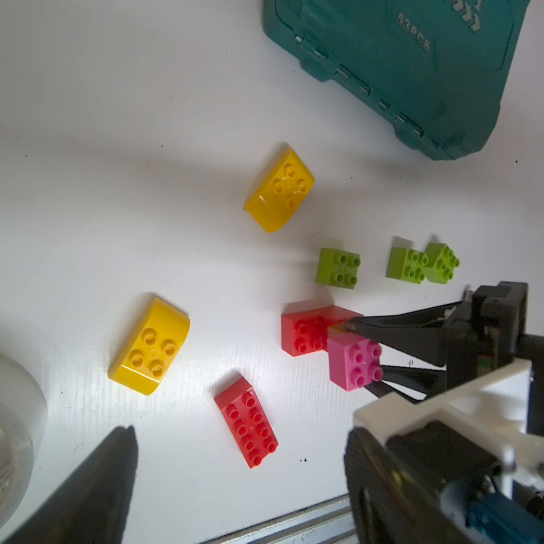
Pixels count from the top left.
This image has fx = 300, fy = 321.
| jaw alignment to the teal case @ [419, 57] | 14.1 cm to the right, 12.1 cm up |
| forward distance from the fingertips along the approach axis to the teal case @ [419, 57] | 22.5 cm |
